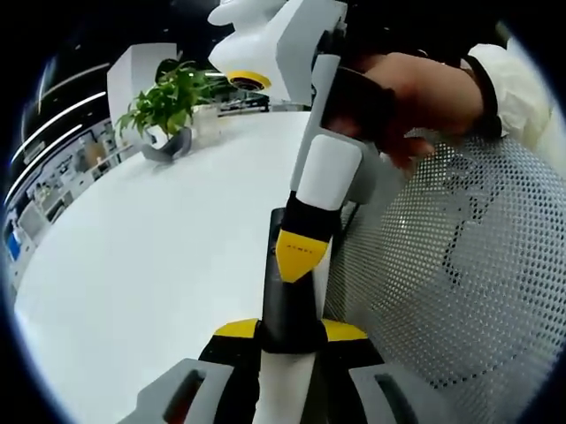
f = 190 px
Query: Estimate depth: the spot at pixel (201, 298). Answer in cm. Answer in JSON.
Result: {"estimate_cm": 13.6}
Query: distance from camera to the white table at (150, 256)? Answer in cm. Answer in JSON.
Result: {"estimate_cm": 17.0}
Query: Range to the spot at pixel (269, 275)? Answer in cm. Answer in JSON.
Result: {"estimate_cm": 13.8}
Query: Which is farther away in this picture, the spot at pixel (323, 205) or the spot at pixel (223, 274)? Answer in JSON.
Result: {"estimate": "spot at pixel (223, 274)"}
